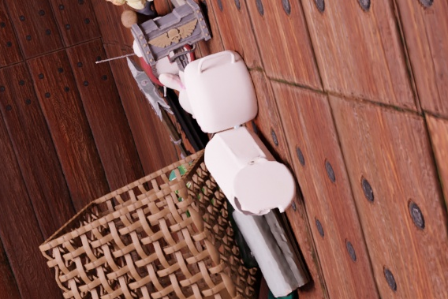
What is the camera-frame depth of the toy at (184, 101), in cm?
116.1
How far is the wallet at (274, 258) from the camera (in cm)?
93.4
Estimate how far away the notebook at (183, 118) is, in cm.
133.5
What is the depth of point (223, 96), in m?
0.863
